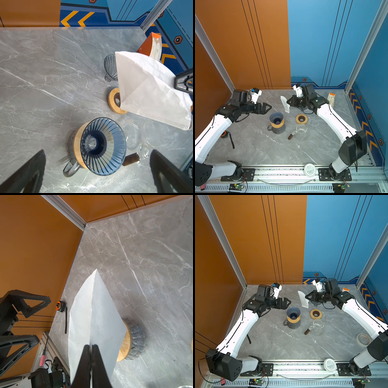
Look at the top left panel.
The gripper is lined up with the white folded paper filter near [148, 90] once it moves 76 mm right and 21 mm up.
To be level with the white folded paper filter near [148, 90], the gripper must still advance 84 mm.
